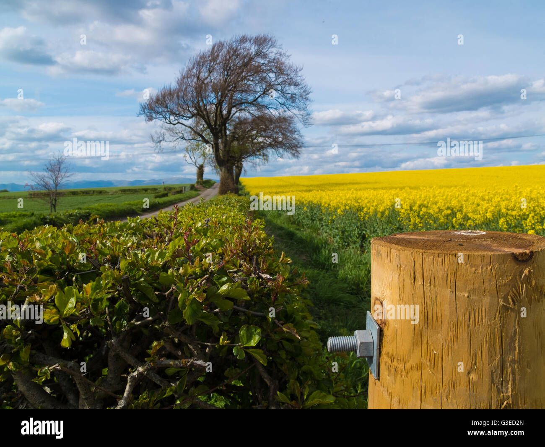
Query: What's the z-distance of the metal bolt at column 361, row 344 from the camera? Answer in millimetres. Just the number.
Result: 344
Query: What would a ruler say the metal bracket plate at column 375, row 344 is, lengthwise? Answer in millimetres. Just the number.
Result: 51
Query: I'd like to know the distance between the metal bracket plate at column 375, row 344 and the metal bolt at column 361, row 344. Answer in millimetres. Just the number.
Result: 12
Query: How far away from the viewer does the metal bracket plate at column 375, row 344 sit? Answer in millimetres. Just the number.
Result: 337
